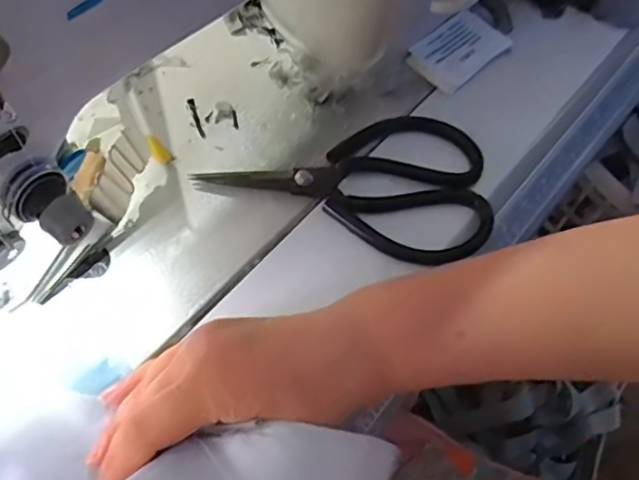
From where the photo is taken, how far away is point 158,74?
408 millimetres

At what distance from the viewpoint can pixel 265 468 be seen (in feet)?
0.820

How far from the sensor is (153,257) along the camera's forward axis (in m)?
0.343

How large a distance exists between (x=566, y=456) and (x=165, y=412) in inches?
21.88

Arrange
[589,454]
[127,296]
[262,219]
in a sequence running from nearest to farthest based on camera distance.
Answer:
1. [127,296]
2. [262,219]
3. [589,454]

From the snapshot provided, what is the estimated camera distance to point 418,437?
1.622ft

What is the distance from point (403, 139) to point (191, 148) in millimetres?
146

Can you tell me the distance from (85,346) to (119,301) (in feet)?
0.107

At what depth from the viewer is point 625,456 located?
1.015m

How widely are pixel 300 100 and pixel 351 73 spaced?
0.042 metres

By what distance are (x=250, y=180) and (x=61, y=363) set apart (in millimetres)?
159

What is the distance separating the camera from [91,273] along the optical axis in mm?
333

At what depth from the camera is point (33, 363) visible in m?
0.297

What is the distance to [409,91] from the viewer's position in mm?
422

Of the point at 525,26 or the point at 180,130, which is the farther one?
the point at 525,26

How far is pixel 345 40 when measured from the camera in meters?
0.406

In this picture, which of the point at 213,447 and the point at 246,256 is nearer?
the point at 213,447

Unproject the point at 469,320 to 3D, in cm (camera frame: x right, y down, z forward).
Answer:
(7.2, 3.9, 27.9)

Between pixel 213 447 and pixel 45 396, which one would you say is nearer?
pixel 213 447

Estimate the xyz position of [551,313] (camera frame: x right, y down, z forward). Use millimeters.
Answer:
(116, 37, 294)

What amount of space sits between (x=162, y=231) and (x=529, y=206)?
0.818 ft

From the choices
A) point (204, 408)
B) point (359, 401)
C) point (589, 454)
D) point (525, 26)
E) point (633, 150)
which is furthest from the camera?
point (589, 454)

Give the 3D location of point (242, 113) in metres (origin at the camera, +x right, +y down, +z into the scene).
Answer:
(-0.055, -0.087, 0.401)
